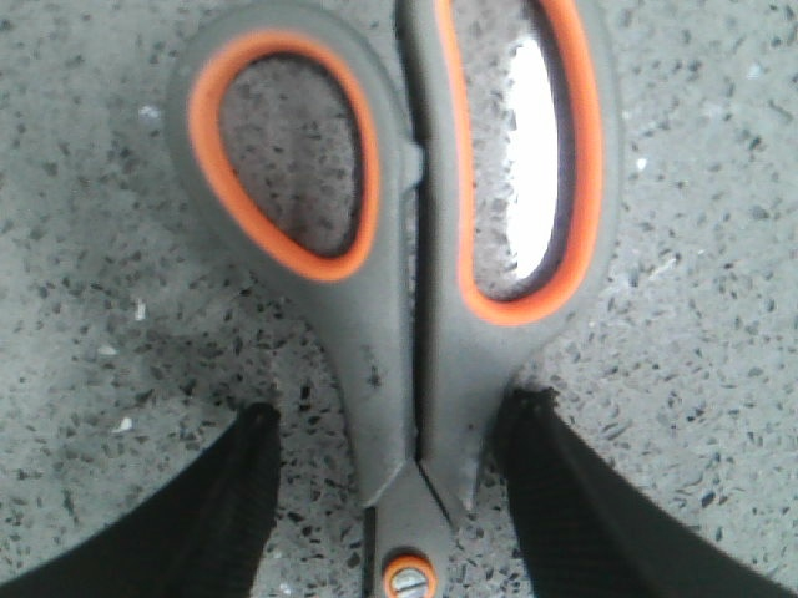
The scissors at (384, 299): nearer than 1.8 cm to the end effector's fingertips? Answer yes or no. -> no
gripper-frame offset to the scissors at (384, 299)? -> left by 0.2 cm / up by 2.8 cm / forward by 0.5 cm
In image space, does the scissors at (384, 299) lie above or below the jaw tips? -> above
